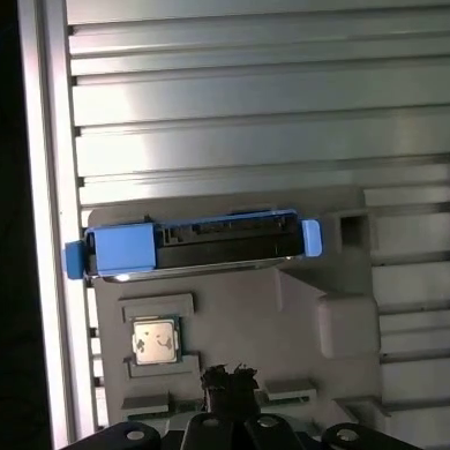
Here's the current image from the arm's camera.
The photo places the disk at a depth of 205 millimeters.
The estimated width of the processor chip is 35 millimeters.
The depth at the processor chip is 339 millimeters.
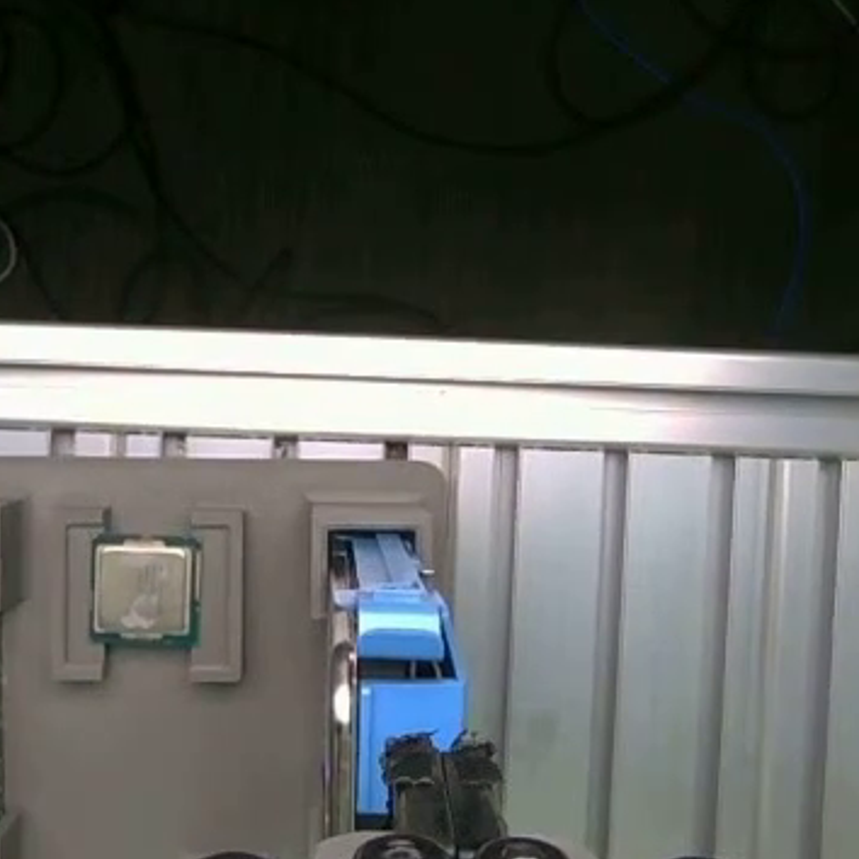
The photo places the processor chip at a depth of 321 millimeters.
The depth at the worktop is 346 millimeters.
